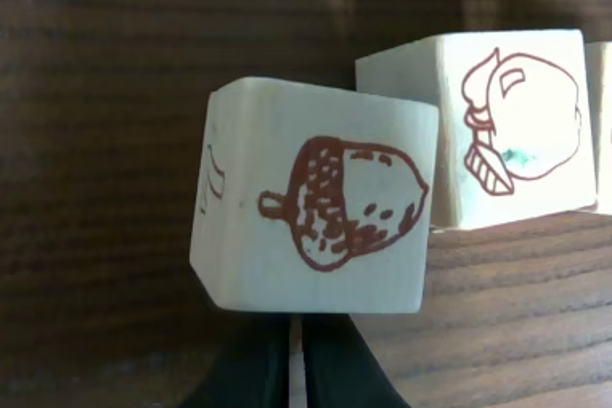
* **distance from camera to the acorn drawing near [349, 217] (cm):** 7.3
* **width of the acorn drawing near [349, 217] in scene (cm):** 2.0
